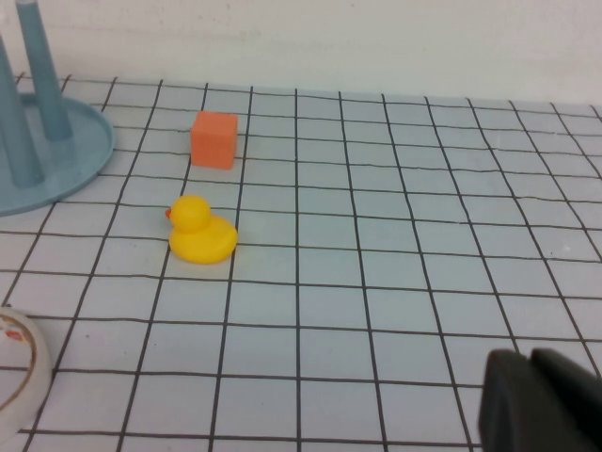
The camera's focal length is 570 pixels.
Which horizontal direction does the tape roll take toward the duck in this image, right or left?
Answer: right
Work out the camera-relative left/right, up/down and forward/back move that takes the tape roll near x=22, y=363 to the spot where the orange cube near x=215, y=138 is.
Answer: 9.3 cm right, 15.7 cm up, 14.8 cm forward
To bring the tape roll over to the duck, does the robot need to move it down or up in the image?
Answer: up
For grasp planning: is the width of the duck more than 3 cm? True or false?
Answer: true
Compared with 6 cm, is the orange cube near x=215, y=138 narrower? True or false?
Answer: true
